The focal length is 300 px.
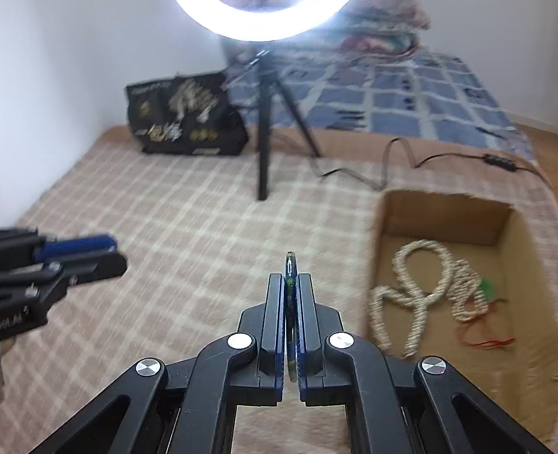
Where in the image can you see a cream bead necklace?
(421,286)

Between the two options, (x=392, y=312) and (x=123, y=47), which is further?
(x=123, y=47)

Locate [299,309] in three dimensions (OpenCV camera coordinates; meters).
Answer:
(0.007, 0.028, 0.097)

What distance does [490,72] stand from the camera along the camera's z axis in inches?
42.77

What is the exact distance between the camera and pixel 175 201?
1.401 ft

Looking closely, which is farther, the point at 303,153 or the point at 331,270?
the point at 303,153

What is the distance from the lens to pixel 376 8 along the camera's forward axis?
0.741 m

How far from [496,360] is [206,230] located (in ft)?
1.194

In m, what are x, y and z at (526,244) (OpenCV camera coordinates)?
(0.253, 0.023, 0.227)

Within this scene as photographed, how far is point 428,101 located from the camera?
65.9 cm

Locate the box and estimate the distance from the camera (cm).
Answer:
(440, 213), 29.5 cm

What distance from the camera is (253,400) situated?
0.231ft

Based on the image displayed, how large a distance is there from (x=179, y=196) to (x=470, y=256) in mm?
407

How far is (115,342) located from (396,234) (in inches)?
13.31

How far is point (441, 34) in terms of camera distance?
42.19 inches

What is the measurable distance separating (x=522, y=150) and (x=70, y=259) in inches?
29.03

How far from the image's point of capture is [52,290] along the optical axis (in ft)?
0.386

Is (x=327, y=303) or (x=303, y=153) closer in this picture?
(x=327, y=303)

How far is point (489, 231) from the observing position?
0.931 feet
